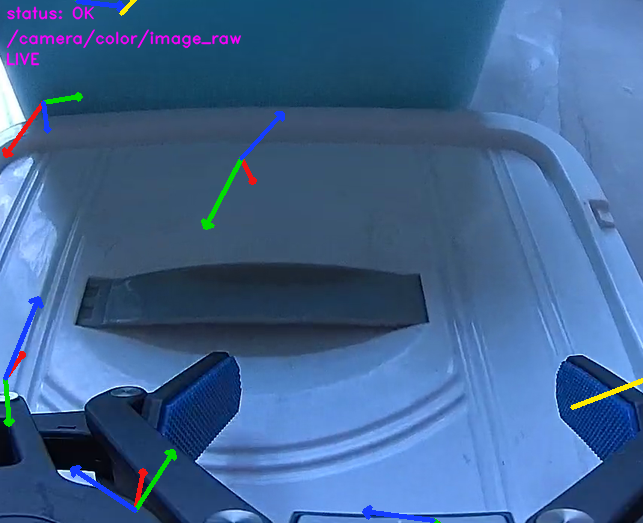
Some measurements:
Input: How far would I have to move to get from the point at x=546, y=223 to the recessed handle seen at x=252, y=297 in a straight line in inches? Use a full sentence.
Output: The actual distance between the point at x=546, y=223 and the recessed handle seen at x=252, y=297 is close to 5.3 inches.
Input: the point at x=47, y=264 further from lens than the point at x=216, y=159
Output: no
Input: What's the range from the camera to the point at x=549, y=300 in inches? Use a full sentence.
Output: The point at x=549, y=300 is at a depth of 8.4 inches.
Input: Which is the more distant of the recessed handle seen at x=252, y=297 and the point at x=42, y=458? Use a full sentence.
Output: Between the recessed handle seen at x=252, y=297 and the point at x=42, y=458, the more distant from the lens is the recessed handle seen at x=252, y=297.
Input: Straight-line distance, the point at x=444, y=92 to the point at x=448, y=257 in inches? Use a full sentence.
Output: The distance of the point at x=444, y=92 from the point at x=448, y=257 is about 4.2 inches.
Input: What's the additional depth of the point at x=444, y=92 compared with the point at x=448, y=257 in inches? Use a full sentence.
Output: Along the optical axis, the point at x=444, y=92 is offset behind the point at x=448, y=257 by 2.4 inches.
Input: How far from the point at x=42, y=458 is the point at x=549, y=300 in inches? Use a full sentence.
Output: The 3D distance between the point at x=549, y=300 and the point at x=42, y=458 comes to 7.5 inches.
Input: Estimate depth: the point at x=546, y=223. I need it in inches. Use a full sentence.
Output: From where the picture was taken, the point at x=546, y=223 is about 9.5 inches away.
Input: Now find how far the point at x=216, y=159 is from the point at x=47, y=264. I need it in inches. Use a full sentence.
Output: A string stretched from the point at x=47, y=264 to the point at x=216, y=159 would measure 3.7 inches.
